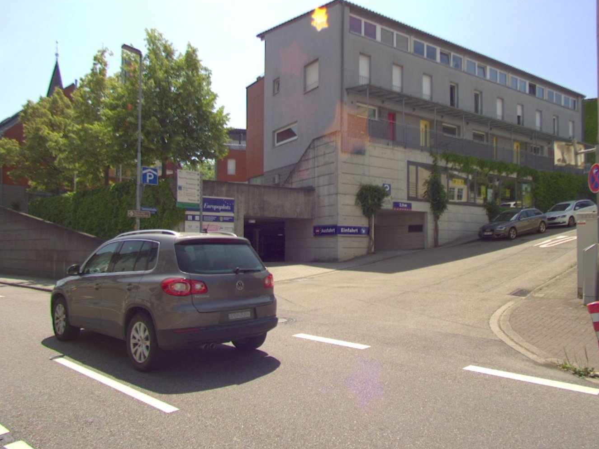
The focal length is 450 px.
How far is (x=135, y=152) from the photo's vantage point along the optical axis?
60.2ft

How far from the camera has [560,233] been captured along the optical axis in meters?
22.8

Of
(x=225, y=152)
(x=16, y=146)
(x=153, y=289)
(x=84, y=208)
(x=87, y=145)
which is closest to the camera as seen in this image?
(x=153, y=289)

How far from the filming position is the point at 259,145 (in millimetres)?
31317

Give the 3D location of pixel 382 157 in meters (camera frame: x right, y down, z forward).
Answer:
(4.26, -3.30, 22.96)

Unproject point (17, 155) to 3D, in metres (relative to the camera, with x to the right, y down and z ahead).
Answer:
(-17.11, -4.09, 27.78)

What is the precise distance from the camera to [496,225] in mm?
23337

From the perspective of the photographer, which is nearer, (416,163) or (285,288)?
(285,288)

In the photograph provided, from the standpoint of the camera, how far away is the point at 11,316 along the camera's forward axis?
379 inches

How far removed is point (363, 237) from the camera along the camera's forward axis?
22.1 meters

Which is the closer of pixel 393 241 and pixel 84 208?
pixel 84 208

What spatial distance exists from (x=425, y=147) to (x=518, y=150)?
13313 mm

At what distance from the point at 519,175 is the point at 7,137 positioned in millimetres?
36045

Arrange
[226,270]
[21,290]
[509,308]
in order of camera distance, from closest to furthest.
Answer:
1. [226,270]
2. [509,308]
3. [21,290]

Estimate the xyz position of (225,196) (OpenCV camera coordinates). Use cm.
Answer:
(-328, -121, 2012)

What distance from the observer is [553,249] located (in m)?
18.3

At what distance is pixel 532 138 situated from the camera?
34.0 meters

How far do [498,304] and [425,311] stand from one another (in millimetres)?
1650

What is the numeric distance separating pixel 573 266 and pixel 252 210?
12.9 m

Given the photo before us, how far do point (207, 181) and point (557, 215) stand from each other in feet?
67.0

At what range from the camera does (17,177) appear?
90.5 feet

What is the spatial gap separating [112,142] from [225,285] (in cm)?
1743

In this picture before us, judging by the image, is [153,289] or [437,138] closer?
[153,289]
